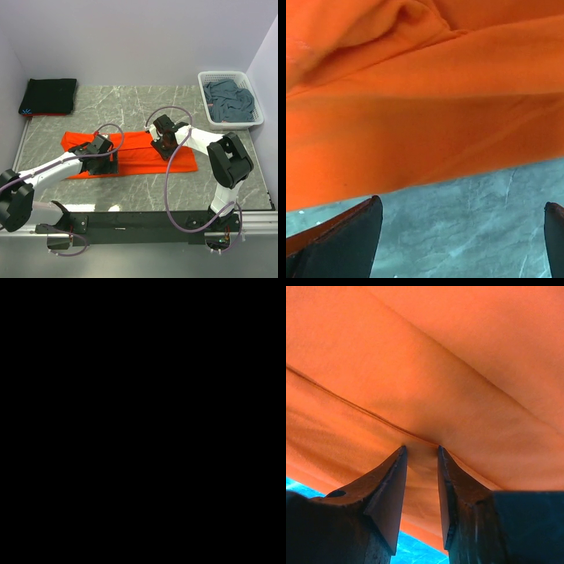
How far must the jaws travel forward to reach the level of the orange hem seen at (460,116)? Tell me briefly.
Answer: The orange hem seen at (460,116): 4.5cm.
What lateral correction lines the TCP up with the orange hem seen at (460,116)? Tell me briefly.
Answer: 0.2cm left.
